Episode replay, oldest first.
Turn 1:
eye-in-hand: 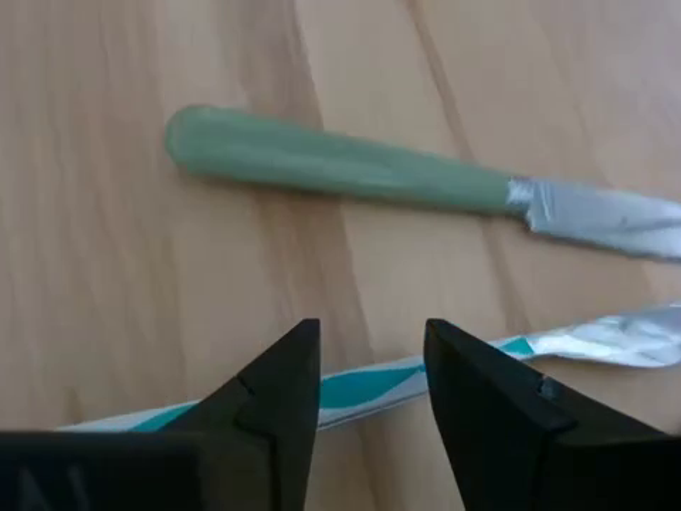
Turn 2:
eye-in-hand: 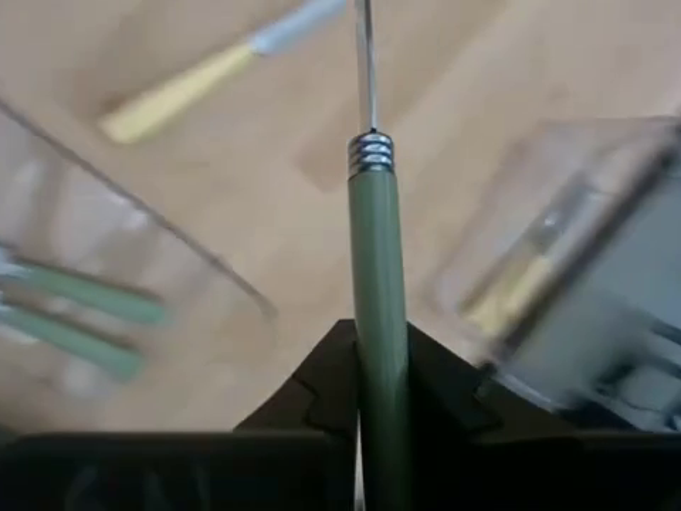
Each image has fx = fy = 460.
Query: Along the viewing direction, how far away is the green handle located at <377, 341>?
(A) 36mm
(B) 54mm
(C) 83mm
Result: (C)
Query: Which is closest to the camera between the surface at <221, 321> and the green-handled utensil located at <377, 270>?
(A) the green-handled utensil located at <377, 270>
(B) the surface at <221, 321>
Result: (A)
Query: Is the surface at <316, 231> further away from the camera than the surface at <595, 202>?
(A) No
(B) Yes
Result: (A)
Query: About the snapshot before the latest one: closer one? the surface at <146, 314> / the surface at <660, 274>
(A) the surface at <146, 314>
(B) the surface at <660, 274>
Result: (A)
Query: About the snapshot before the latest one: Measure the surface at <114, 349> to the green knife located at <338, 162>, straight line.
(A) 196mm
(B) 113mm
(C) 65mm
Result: (C)
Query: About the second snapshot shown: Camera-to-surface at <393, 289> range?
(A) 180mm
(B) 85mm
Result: (B)
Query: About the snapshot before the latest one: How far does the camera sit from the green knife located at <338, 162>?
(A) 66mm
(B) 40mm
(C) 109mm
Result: (C)
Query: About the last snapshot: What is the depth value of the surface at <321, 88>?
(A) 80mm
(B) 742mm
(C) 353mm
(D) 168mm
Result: (C)
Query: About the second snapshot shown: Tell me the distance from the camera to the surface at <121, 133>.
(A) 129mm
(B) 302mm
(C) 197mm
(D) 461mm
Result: (B)
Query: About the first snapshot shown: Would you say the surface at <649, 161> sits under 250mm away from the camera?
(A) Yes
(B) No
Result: (A)
